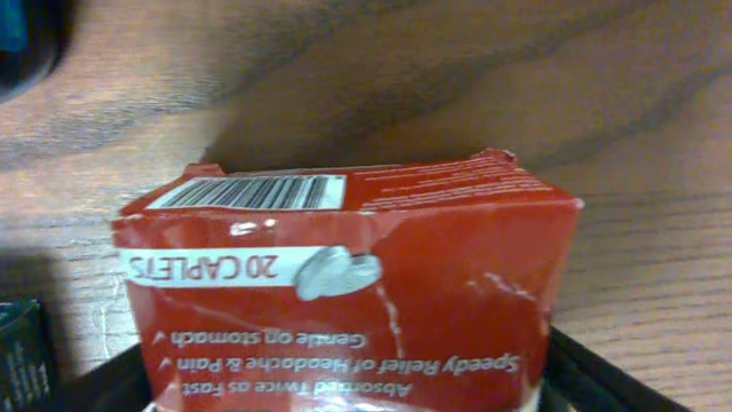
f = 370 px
How much distance lies between the small dark green box seen at (21,343) and the spot at pixel (450,45), point to point?
Around 12.2 cm
I need to know which of the small dark green box seen at (21,343) and the red caplet box seen at (343,275) is farther from the camera.
The small dark green box
Roughly how far is the spot at pixel (424,171) from the red caplet box seen at (343,275) in the actual scene?
Around 2.9 cm
How far is the spot at pixel (264,190) from where the picture was taken?
Around 6.7 cm
I want to know how far the spot at pixel (450,45) is from the camera.
Around 7.5 cm
Report the point-to-point distance between the spot at pixel (558,159) and the spot at pixel (151,64).
Around 9.0 cm
camera to the spot at pixel (187,63) distance pls
Around 7.7 cm
Could you estimate how far the spot at pixel (158,49) is from the camera?
Around 7.6 cm
